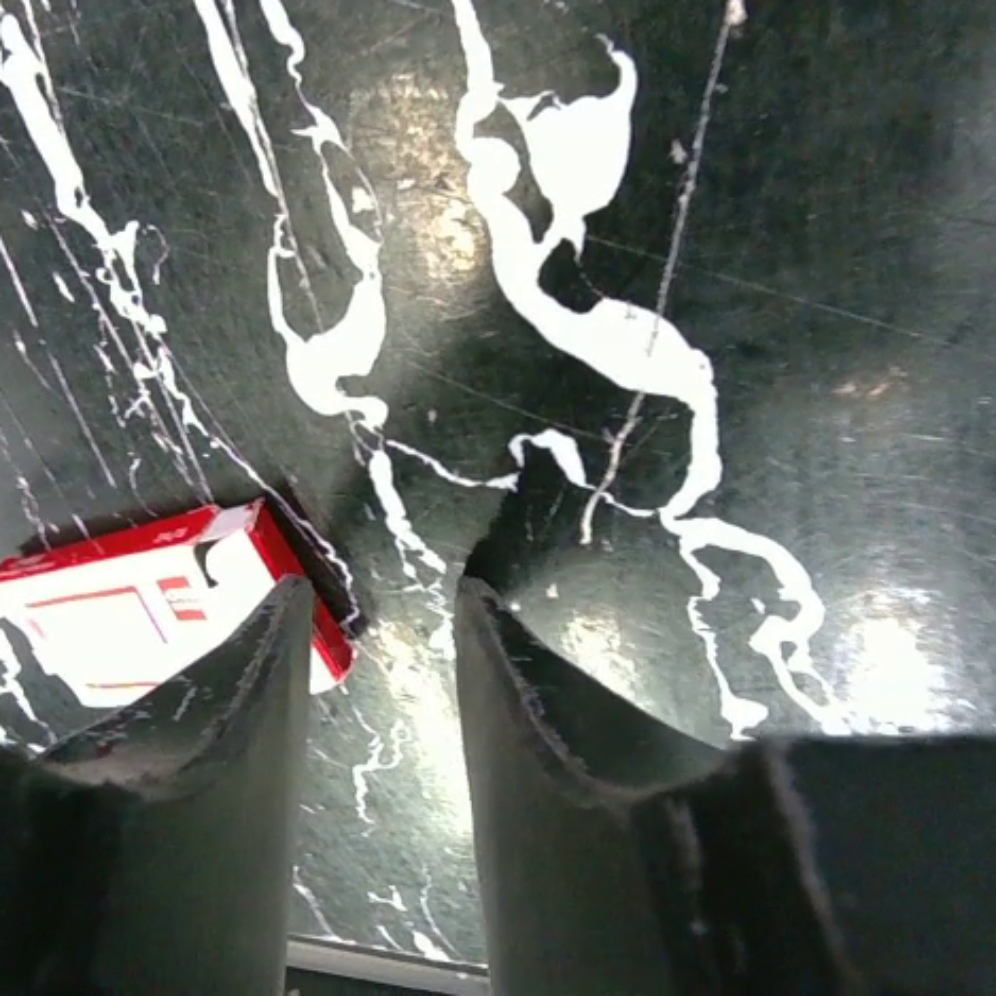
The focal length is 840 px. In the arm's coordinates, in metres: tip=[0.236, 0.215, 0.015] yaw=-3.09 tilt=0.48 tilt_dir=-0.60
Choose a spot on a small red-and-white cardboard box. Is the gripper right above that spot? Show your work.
Small red-and-white cardboard box: pixel (117, 612)
Where the gripper would land: (402, 579)
Gap right in the picture ≈ -0.058 m
Gap up in the picture ≈ -0.016 m
Picture right, in the arm's axes = (cos(yaw), sin(yaw)) = (cos(-3.09), sin(-3.09)) = (-0.999, -0.052)
Picture up, in the arm's axes = (-sin(yaw), cos(yaw)) = (0.052, -0.999)
Move = gap right * picture right + gap up * picture up = -0.058 * (-0.999, -0.052) + (-0.016) * (0.052, -0.999) = (0.057, 0.019) m
New position = tip + move = (0.236, 0.215) + (0.057, 0.019) = (0.293, 0.234) m
Length of the move = sqrt(0.057^2 + 0.019^2) = 0.060 m
Lined up (within 0.02 m)? 0.060 >= 0.02, so no
